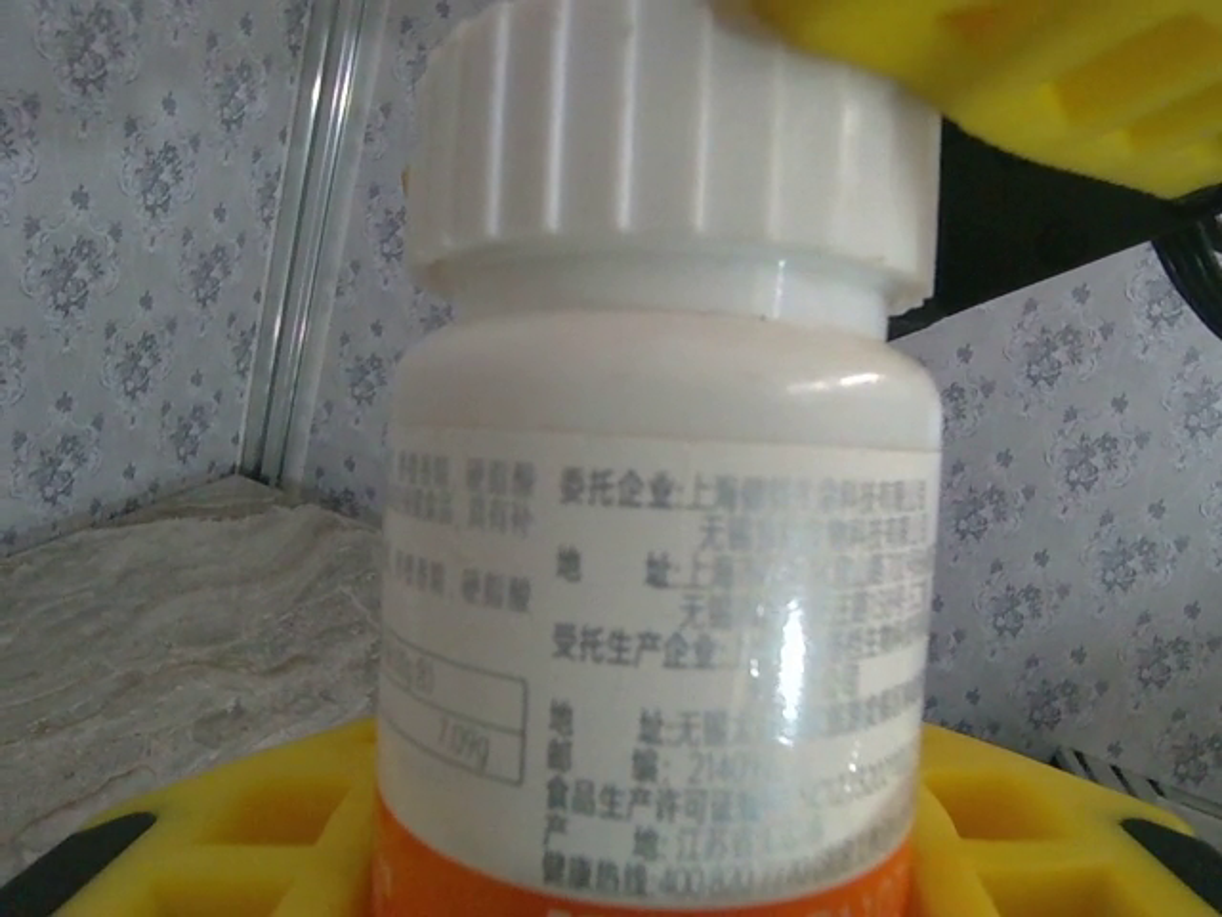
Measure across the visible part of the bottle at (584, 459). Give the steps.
Real span ~ 4.5 cm
Opposite edges: (390, 453), (940, 471)
Span in the image = sqrt((940 - 390)**2 + (471 - 453)**2) = 550 px
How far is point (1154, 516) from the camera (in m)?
0.558
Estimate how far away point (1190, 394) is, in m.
0.534
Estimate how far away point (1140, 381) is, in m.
0.540
